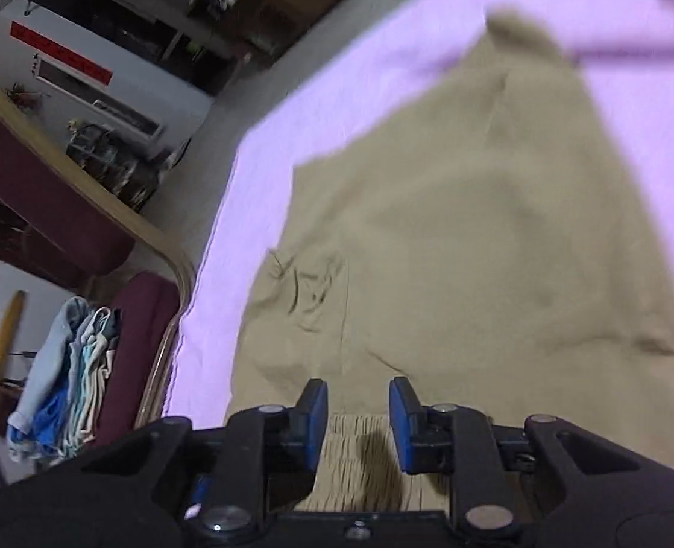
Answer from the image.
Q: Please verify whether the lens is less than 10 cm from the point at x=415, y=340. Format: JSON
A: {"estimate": false}
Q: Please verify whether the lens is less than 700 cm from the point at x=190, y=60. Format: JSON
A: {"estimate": true}
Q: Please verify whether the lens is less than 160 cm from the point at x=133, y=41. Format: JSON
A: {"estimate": false}
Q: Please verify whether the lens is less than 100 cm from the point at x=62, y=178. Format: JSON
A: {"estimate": true}
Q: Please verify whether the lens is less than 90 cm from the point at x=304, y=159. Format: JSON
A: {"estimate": true}
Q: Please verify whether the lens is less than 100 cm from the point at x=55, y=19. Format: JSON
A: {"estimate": false}
